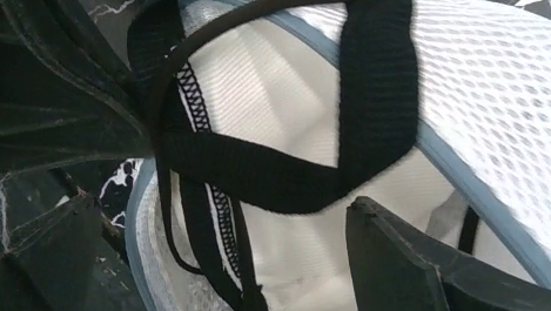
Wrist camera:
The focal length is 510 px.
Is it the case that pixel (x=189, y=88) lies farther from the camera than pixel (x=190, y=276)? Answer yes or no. no
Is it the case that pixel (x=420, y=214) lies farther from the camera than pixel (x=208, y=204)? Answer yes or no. yes
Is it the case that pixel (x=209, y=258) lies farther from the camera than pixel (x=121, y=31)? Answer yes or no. no
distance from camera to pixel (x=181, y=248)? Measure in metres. around 0.196 m
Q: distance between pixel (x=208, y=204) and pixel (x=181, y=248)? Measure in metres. around 0.029 m
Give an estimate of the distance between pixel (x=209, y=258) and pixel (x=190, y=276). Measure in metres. around 0.016 m
